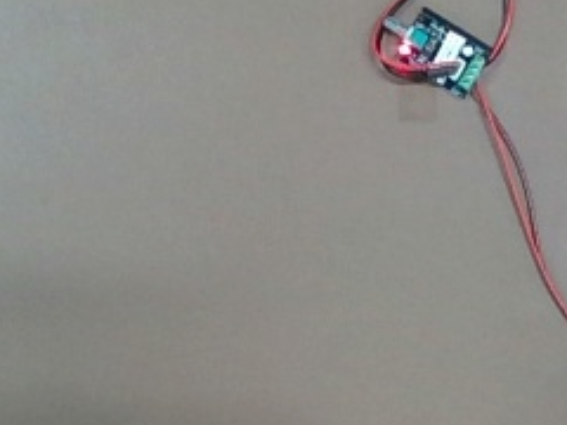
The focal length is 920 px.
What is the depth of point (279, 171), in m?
0.562
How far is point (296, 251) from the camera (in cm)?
56.9
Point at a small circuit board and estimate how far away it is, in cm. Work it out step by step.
Pixel: (431, 41)
Opposite edges: (388, 18), (478, 75)
Span in pixels = sqrt((478 - 388)**2 + (75 - 18)**2) = 107 px
Actual span ~ 6.3 cm
Depth = focal length * actual span / span in pixels = 920 * 6.3 / 107 = 54.2 cm
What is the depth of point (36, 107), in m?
0.552
